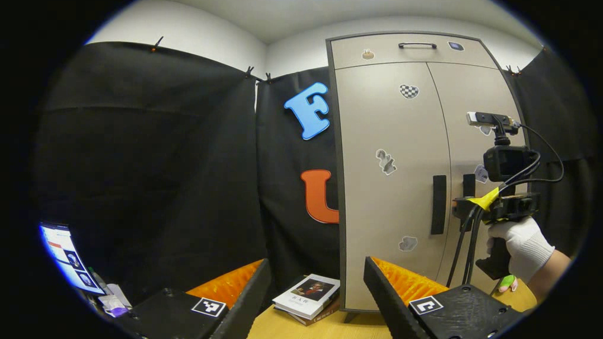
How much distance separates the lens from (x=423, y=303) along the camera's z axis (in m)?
0.055

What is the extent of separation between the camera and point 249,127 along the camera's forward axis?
39.39 inches

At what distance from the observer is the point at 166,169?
0.652 meters

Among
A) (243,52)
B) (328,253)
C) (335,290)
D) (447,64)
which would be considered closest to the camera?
(447,64)

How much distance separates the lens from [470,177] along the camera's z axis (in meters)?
0.281

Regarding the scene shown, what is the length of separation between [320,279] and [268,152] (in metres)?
0.763

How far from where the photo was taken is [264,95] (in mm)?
1069

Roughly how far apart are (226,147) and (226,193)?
25.1 centimetres

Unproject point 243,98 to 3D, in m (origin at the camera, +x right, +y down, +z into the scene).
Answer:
(-0.332, -0.455, 0.976)

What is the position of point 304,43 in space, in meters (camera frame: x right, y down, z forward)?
(-0.011, -1.362, 1.432)

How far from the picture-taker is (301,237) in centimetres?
94.9

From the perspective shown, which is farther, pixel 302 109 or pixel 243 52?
pixel 243 52

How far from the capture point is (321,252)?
2.968ft

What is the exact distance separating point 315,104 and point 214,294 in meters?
1.005

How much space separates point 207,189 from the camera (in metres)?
0.784

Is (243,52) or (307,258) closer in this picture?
(307,258)

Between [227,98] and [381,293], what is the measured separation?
1051 millimetres
